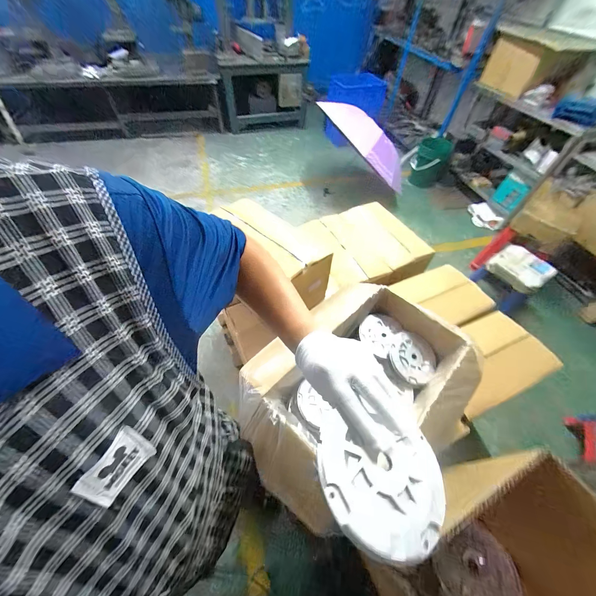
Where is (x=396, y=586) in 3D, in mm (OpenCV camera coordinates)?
(183, 535, 468)

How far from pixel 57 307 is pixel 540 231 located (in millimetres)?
1898

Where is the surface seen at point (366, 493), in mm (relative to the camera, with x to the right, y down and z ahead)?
(63, 179, 231)

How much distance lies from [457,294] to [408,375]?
1.557 ft

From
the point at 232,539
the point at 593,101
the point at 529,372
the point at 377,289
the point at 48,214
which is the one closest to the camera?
the point at 48,214

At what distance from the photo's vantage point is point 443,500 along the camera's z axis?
25.0cm

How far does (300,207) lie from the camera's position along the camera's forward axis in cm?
229.8

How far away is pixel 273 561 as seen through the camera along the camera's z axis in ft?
3.135

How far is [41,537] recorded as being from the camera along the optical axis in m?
0.156

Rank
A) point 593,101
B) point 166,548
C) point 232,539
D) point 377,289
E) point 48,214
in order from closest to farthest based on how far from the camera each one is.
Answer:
point 48,214 < point 166,548 < point 377,289 < point 232,539 < point 593,101

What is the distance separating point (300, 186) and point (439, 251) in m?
1.308

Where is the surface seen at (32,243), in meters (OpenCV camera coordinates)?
(-0.158, -0.032, 0.150)

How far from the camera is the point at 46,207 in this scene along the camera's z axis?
15.6cm

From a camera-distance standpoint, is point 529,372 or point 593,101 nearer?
point 529,372

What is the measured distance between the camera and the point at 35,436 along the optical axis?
0.145m

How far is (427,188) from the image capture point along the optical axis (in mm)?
2332

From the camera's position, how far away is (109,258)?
0.577 feet

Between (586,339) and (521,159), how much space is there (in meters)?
1.305

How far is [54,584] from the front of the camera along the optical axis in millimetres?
168

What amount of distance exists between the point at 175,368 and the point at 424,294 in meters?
0.956

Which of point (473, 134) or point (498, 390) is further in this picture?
point (473, 134)

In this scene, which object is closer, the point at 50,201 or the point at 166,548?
the point at 50,201

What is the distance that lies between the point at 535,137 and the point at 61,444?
2.534 meters
